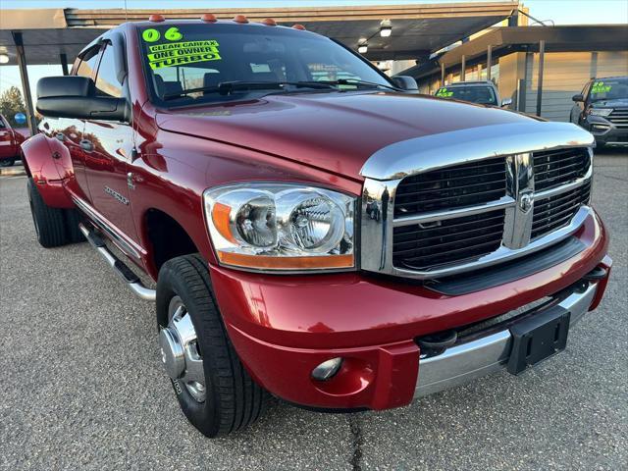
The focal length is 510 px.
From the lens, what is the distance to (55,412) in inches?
87.4

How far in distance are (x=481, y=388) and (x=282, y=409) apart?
0.93 meters

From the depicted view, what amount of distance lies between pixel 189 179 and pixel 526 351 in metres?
1.33

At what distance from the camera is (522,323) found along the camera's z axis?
1.75 metres

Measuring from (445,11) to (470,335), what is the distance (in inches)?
545

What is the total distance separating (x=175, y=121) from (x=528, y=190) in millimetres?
1426

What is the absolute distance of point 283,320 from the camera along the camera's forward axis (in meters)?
1.47

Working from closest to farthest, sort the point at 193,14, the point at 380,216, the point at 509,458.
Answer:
the point at 380,216 < the point at 509,458 < the point at 193,14

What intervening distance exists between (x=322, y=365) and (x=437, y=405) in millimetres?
921

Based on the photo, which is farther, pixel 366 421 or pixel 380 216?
pixel 366 421

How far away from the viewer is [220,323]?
5.74 feet

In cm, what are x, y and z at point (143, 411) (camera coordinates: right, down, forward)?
(-75, 78, 223)

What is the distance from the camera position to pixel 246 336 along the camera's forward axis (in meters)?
1.56

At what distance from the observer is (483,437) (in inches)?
79.7

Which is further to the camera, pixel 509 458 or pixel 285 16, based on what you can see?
pixel 285 16

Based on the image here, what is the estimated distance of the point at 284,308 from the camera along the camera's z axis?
147 cm

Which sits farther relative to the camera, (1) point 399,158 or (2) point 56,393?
(2) point 56,393

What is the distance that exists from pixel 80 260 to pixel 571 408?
156 inches

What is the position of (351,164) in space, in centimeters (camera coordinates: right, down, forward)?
(11, -22, 154)

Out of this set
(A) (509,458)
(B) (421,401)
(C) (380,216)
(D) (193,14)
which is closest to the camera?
(C) (380,216)

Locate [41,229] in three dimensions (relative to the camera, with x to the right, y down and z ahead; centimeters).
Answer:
(-256, -6, 475)

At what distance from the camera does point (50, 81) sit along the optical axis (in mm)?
2539

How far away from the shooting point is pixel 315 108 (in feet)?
6.65
